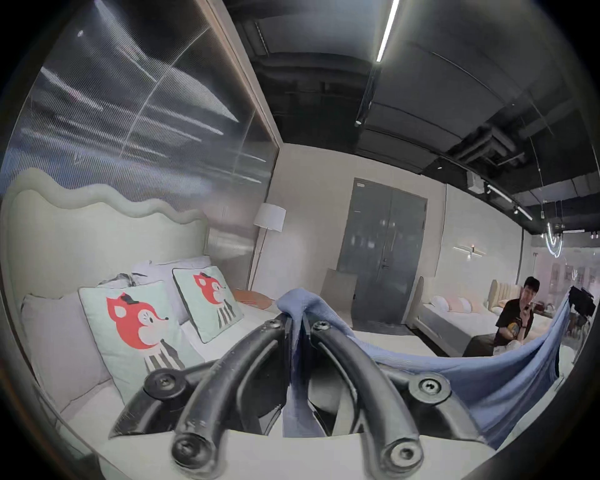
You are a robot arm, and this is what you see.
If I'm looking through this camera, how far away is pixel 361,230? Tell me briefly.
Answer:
About 9.1 feet.
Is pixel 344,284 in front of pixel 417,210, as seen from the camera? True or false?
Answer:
true
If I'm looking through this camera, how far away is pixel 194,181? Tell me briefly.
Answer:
The depth is 3.7 feet.
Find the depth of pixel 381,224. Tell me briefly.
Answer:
Estimated at 9.0 feet.
